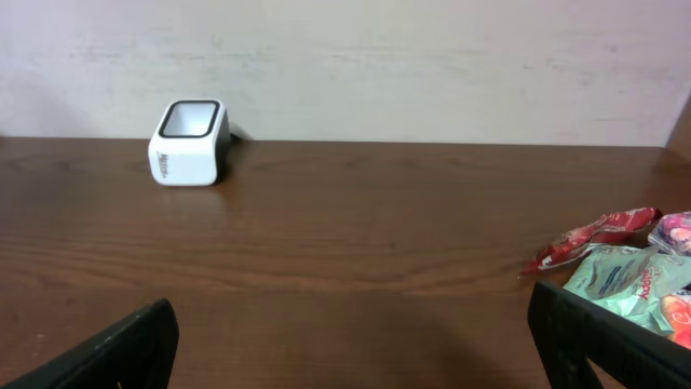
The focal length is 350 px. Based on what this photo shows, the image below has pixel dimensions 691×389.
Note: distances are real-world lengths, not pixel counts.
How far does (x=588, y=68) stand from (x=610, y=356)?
0.612 meters

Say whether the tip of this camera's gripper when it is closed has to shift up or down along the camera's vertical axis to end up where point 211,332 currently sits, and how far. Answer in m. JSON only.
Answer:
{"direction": "down", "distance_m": 0.078}

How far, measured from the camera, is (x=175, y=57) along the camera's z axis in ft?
1.808

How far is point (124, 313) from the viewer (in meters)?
0.297

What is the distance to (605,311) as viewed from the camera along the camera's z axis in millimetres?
73

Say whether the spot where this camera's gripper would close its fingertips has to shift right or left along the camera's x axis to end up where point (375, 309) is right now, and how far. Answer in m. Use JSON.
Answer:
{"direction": "right", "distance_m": 0.029}

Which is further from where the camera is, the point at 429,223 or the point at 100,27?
the point at 100,27

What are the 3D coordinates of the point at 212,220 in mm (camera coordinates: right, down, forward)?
(-153, 33, 412)

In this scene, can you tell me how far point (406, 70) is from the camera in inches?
21.47

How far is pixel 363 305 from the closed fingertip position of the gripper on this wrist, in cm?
22.3

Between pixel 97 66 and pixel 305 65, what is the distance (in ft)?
1.114

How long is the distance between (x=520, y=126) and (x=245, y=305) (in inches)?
20.38

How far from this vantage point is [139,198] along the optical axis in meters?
0.453

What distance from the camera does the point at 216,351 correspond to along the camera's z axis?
26.7 centimetres

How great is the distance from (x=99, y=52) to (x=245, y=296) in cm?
49.6

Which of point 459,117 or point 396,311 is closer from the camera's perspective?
point 396,311

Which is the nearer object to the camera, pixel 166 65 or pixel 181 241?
pixel 181 241

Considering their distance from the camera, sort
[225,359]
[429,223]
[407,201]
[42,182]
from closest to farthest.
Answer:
[225,359] → [429,223] → [407,201] → [42,182]

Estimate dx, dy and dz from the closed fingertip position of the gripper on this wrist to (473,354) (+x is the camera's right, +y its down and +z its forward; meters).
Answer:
(0.101, 0.089, 0.172)

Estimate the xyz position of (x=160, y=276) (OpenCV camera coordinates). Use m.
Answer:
(-0.175, 0.080, 0.336)

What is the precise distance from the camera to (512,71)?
53.9cm

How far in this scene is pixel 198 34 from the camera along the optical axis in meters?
0.532

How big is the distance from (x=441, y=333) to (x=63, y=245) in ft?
1.294

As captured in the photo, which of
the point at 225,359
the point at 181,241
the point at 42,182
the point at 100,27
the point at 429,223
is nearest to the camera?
the point at 225,359

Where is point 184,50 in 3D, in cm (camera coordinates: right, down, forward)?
(-24.8, -22.3, 54.5)

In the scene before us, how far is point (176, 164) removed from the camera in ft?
1.514

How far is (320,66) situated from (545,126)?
1.267 ft
